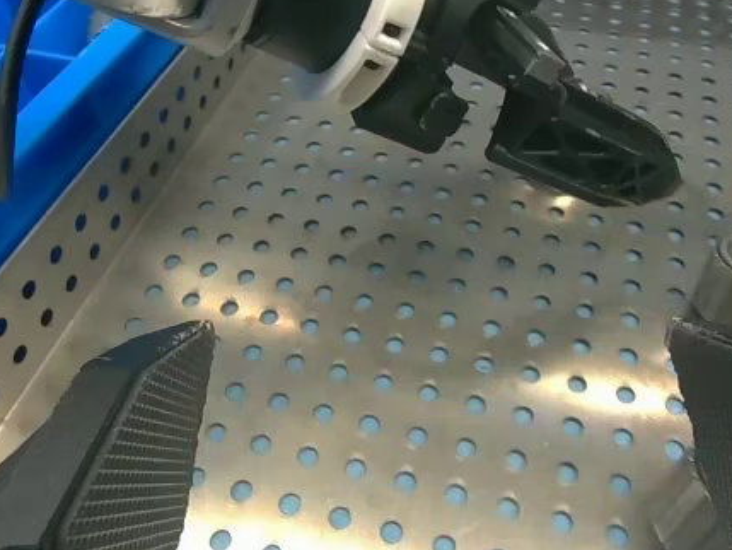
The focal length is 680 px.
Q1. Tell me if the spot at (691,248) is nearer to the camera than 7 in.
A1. no

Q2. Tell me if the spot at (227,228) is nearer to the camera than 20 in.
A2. yes

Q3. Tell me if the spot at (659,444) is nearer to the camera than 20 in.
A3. yes

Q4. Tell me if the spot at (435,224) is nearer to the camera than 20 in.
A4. yes

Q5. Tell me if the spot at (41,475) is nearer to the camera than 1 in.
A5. no

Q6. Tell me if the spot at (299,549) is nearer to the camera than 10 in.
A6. yes

